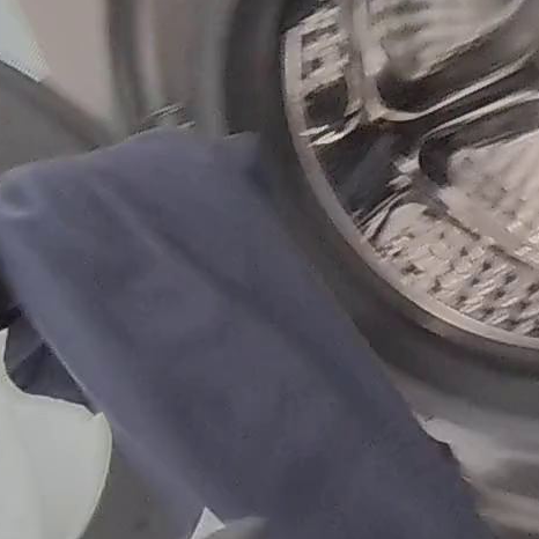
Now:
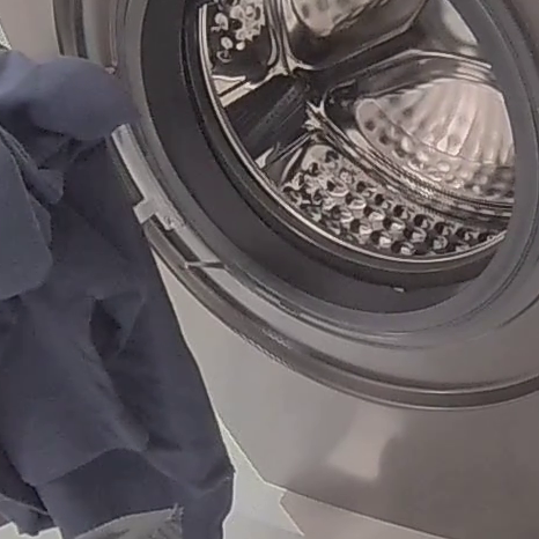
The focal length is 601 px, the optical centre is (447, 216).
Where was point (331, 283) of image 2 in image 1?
[467, 379]
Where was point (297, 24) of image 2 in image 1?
[381, 67]
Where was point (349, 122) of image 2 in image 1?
[443, 179]
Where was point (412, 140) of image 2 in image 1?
[516, 201]
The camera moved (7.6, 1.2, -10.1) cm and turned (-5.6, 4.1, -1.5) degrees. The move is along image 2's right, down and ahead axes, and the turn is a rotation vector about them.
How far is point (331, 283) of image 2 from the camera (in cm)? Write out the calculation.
In image 1: (467, 379)
Lens distortion: small
Corrected for the turn = (467, 379) rotated by (5.6, -4.1, 1.5) degrees = (421, 317)
Shift in x = 421 - 331 = 90 px
Pixels from centre = 421 - 447 = -26 px
Depth = (focal length × move right - pixels from centre × move ahead) / shift = (601 × 7.6 - (-26) × (-10.1)) / 90 = (4567.6 - 262.6) / 90 = 4305 / 90 = 47.8 cm
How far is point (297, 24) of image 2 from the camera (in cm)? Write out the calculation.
In image 1: (381, 67)
Lens distortion: too large to triangulate
Depth by eye ≈ 67.9 cm
